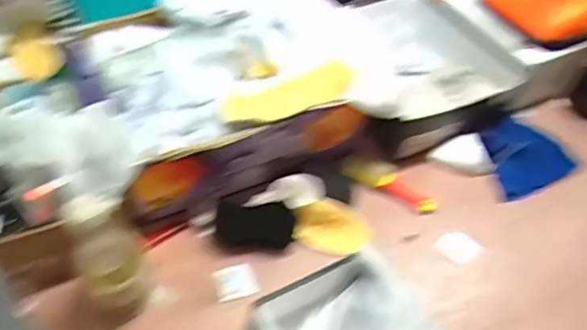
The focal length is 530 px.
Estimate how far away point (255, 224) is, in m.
0.751
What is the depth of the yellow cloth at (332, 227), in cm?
78.8
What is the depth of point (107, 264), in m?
0.618
